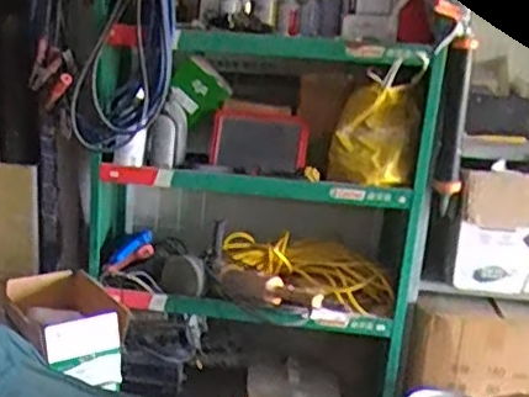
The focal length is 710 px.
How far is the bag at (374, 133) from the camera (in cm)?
184.1
